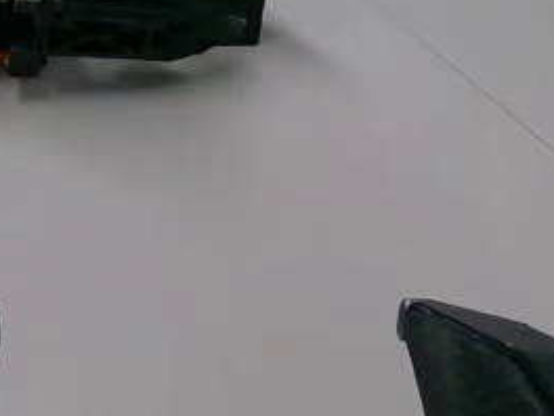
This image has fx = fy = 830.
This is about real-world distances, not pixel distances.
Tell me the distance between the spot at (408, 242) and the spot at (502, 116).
About 3.4 inches.
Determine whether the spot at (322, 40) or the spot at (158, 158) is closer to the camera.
The spot at (158, 158).
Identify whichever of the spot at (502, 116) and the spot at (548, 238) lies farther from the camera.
The spot at (502, 116).
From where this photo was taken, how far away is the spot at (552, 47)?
About 15.4 inches.
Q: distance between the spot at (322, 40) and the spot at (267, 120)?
About 2.5 inches.
